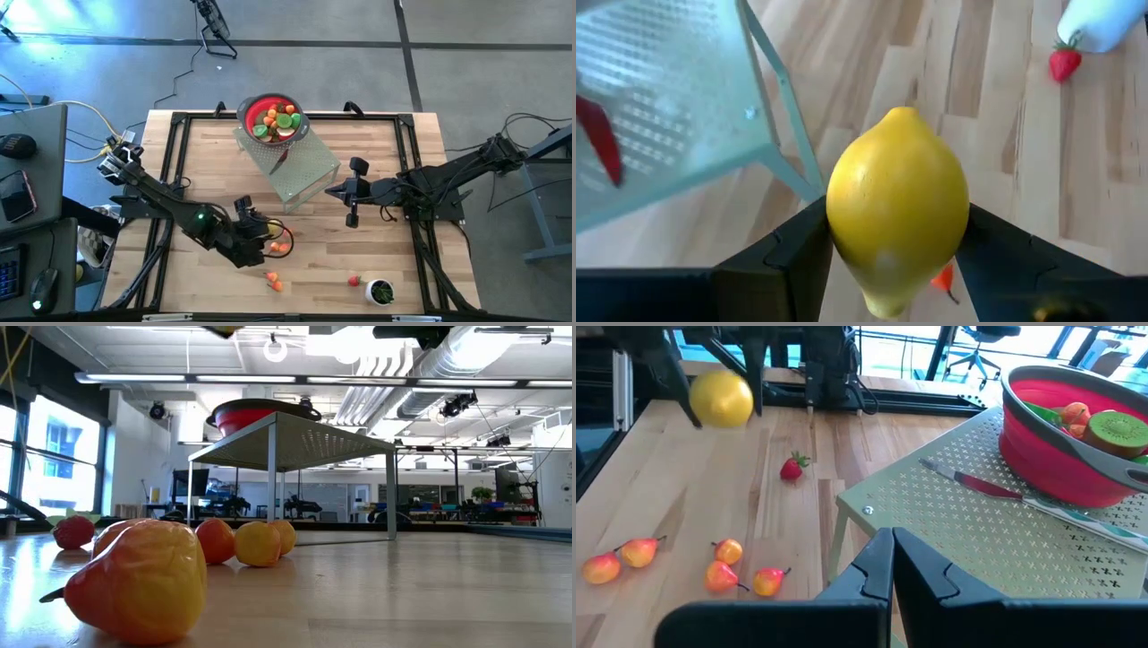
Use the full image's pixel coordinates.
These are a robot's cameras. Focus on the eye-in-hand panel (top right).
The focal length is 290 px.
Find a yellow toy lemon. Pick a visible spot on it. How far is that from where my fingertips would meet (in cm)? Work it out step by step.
Where the fingertips would meet: pixel (890, 213), depth: about 11.0 cm
Yellow toy lemon: pixel (898, 206), depth: about 7.6 cm
Forward = object depth - fingertip depth = 7.6 - 11.0 = -3.4 cm
Right of the fingertips: about -0.1 cm
Down from the fingertips: about -0.8 cm
Distance = sqrt(forward^2 + right^2 + down^2) = sqrt((-3.4)^2 + (-0.1)^2 + (-0.8)^2) = 3.5 cm
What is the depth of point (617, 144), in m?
0.20
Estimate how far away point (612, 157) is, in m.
0.19
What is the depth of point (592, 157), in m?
0.20
